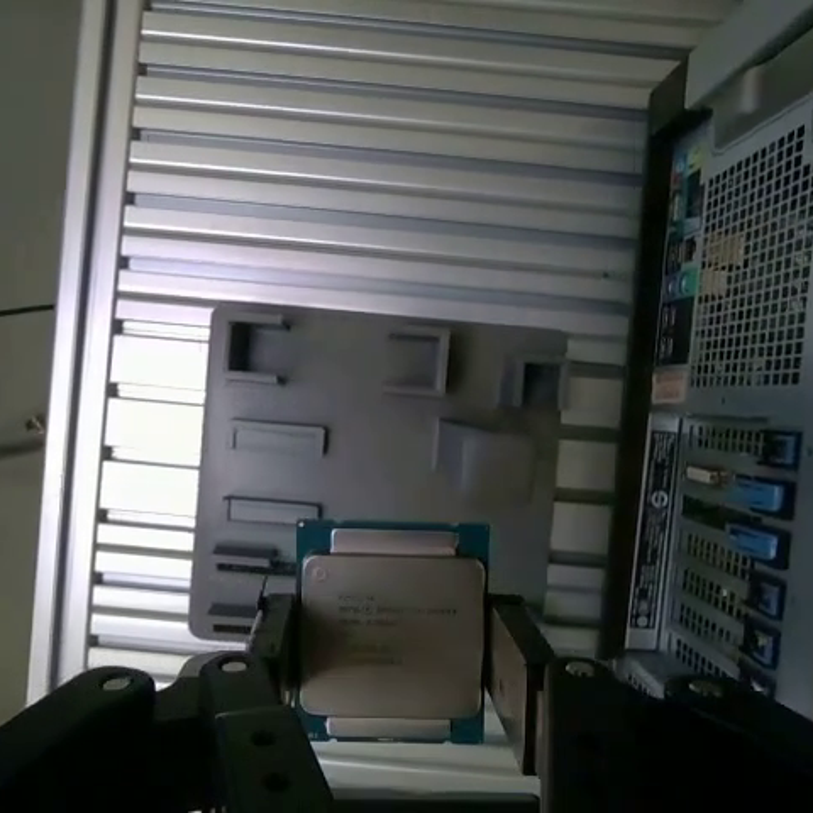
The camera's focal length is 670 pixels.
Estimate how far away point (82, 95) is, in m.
0.410
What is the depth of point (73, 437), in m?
0.420
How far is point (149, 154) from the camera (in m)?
0.413
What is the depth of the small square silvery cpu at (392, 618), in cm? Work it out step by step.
True size: about 5.0 cm
Edges: (390, 738), (394, 523)
Size in pixels = sqrt((394 - 390)^2 + (738 - 523)^2) = 215 px
Distance from the camera = focal length * true size / size in pixels = 670 * 5.0 / 215 = 15.6 cm
